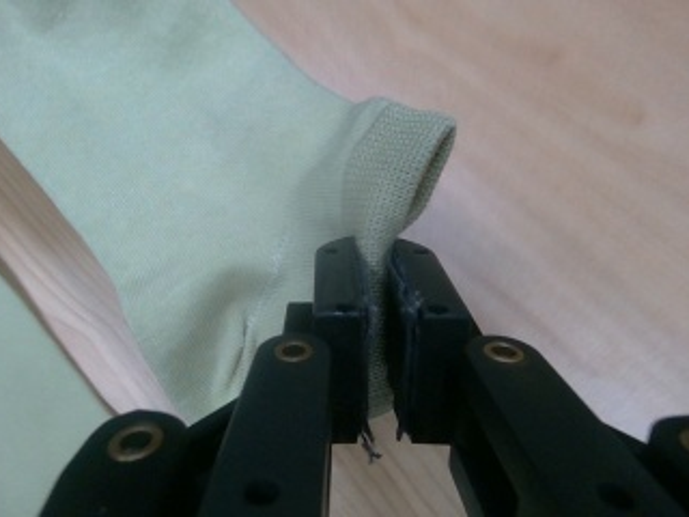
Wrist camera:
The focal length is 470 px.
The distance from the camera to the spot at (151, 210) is 152 mm.
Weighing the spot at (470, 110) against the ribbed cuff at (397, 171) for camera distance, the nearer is the ribbed cuff at (397, 171).
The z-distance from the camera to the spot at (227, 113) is 159 mm.
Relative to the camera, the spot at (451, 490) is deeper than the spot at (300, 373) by 77 mm.
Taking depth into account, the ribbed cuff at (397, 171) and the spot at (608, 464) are 56 mm apart.
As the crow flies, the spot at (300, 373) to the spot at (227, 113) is 121 mm.
